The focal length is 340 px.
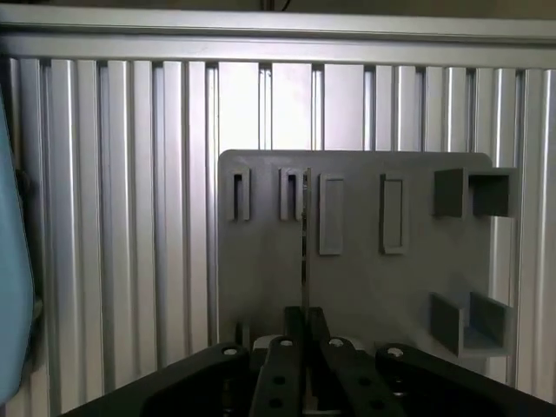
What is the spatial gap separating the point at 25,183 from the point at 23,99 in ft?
0.207

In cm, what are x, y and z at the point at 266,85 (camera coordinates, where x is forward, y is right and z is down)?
(25.8, -0.8, -9.6)

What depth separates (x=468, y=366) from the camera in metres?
0.263

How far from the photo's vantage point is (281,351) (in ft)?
0.339

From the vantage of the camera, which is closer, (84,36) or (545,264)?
(84,36)

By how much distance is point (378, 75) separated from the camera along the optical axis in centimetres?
25.9

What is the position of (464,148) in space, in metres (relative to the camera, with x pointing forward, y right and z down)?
(0.265, 0.146, -0.050)

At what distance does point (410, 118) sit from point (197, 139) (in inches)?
6.40

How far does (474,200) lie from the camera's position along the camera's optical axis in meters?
0.258

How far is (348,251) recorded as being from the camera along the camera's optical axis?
0.833ft

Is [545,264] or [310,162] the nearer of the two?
[310,162]

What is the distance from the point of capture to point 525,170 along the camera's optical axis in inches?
10.58

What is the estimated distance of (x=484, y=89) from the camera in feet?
0.869

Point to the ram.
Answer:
(304, 248)

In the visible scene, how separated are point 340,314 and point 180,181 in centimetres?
15.6

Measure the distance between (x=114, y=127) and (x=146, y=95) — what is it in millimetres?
33

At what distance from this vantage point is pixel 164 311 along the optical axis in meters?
0.257
